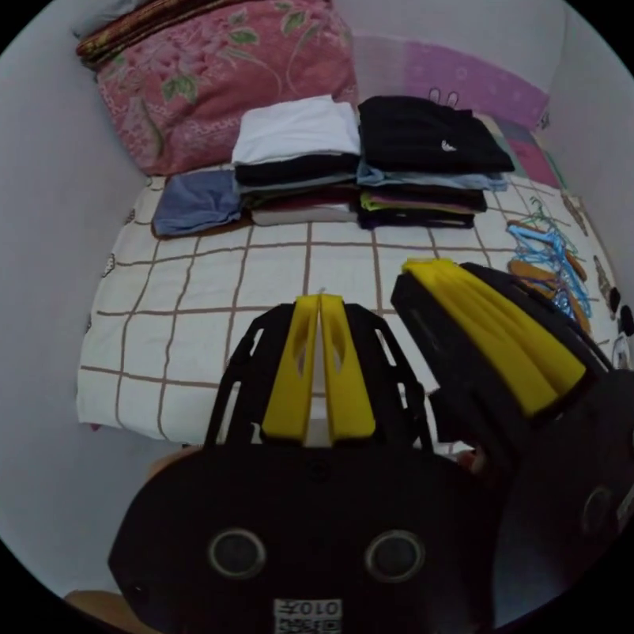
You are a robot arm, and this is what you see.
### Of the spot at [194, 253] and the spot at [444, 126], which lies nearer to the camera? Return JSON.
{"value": "spot at [444, 126]"}

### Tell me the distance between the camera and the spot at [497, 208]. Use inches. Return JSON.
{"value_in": 37.9}

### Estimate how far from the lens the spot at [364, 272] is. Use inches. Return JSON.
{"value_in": 33.2}

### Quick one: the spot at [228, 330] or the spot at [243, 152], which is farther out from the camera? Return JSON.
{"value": "spot at [228, 330]"}

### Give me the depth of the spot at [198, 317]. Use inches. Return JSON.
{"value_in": 31.6}

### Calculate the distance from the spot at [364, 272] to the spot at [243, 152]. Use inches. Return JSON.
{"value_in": 24.4}

